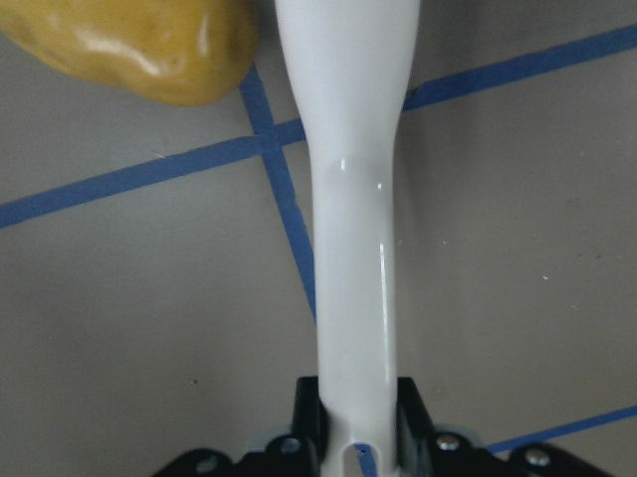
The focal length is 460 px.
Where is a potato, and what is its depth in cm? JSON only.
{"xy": [140, 45], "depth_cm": 13.7}
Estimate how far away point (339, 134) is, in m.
0.12
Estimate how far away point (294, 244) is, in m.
0.23
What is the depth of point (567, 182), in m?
0.23
